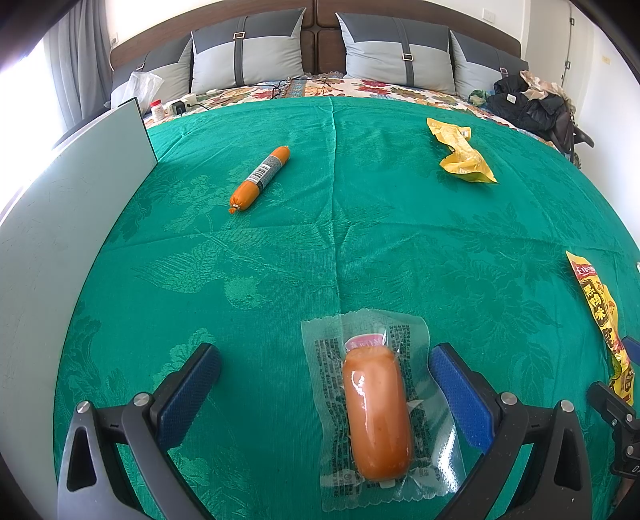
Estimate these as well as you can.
the vacuum-packed sausage at (x=376, y=412) distance from lens ... 77 millimeters
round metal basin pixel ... Can't see any round metal basin
farthest of the surface at (x=399, y=76) and the surface at (x=234, y=151) ... The surface at (x=399, y=76)
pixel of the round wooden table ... Not in frame
the surface at (x=212, y=443) distance to camera ... 85 millimeters
